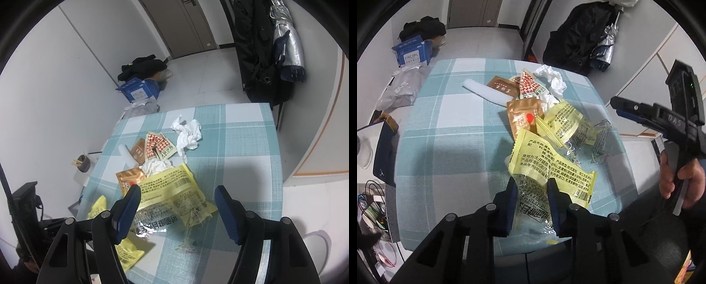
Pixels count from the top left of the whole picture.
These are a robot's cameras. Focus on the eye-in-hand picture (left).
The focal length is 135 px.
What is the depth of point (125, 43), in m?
1.16
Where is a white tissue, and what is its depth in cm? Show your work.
Location: (188, 136)
Endpoints: (176, 141), (201, 135)
Apparent span = √((201 − 176)² + (141 − 135)²) = 26 px
Actual span ≈ 4.5 cm
Distance from the camera = focal length × actual span / apparent span = 135 × 4.5 / 26 = 23.4 cm
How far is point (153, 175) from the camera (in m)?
0.21
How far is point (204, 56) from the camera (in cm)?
162.6
